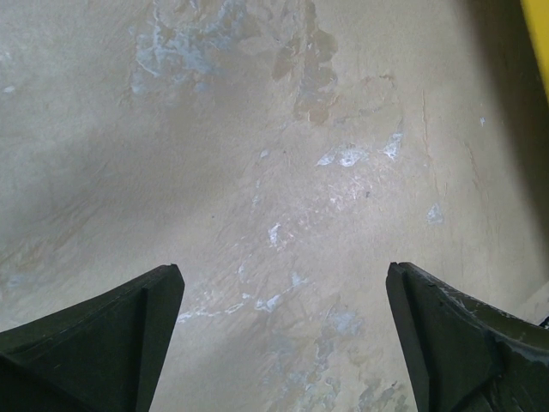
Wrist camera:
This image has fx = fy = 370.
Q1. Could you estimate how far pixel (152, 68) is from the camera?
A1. Around 203mm.

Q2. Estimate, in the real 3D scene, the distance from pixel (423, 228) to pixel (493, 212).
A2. Around 76mm.

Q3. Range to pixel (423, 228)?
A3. Around 278mm.

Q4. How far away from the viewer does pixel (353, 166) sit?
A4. Around 251mm.

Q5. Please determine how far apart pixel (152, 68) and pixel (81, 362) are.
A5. Around 162mm.

